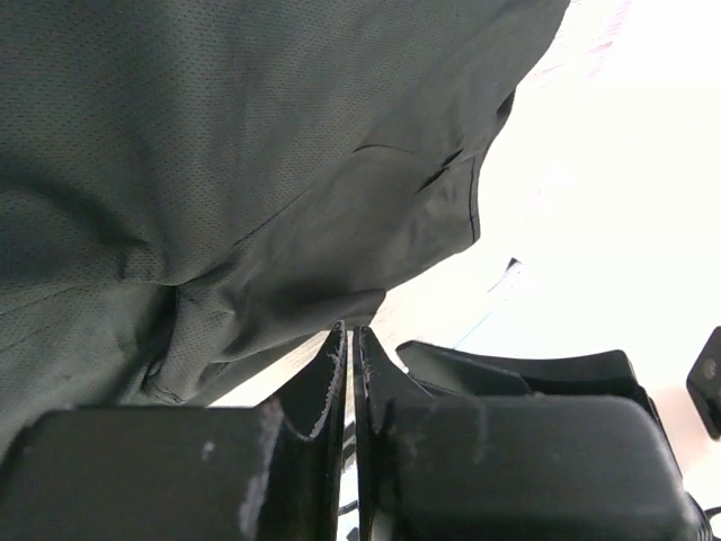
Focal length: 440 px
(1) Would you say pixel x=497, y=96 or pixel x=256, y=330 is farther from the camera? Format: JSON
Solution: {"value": "pixel x=497, y=96"}
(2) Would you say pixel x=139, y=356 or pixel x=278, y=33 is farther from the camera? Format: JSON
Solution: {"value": "pixel x=139, y=356"}
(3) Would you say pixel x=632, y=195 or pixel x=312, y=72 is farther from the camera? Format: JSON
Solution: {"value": "pixel x=632, y=195"}
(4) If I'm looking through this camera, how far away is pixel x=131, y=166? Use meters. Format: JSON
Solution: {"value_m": 0.118}
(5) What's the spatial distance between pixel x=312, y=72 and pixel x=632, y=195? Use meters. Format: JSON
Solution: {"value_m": 0.464}
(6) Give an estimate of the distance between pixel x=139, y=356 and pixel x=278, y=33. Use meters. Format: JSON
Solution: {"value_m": 0.125}
